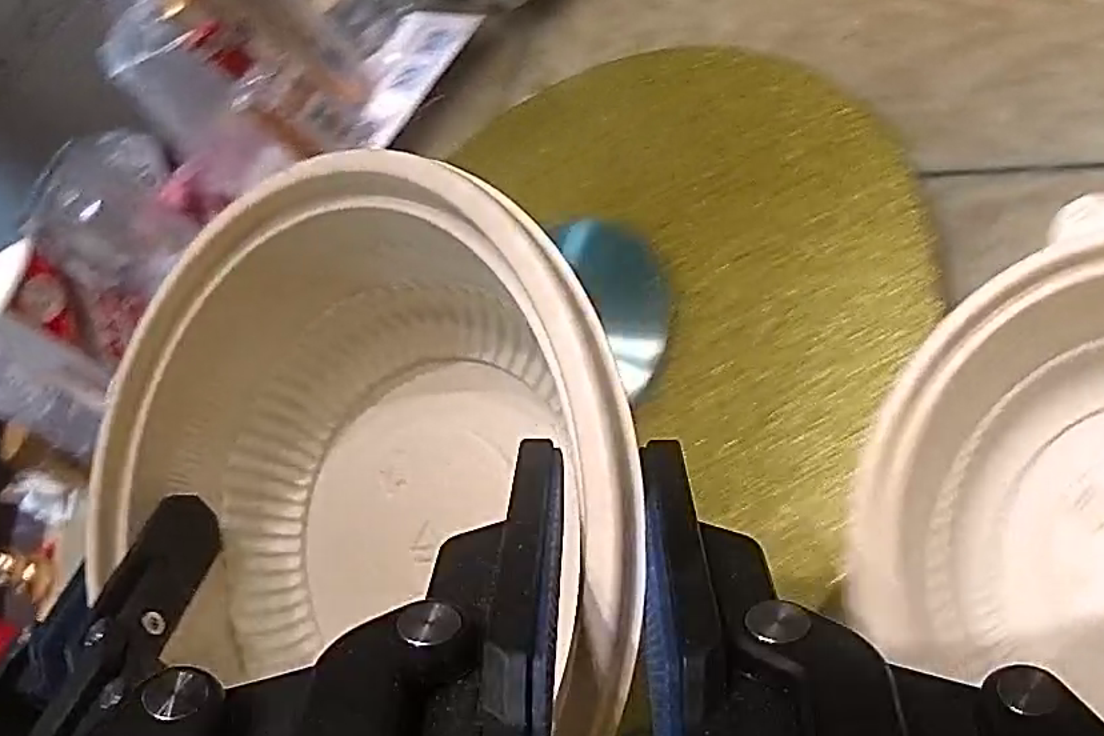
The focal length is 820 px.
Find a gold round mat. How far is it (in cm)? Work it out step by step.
Pixel: (776, 175)
Opposite edges: (658, 367), (920, 191)
Size in the image = √((920 − 658)² + (367 − 191)²) = 316 px
Actual size ≈ 12.1 cm
Distance from the camera = focal length × actual size / size in the image = 820 × 12.1 / 316 = 31.4 cm
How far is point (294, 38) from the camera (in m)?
0.498
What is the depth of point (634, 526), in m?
0.103
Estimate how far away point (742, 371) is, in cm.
29.3
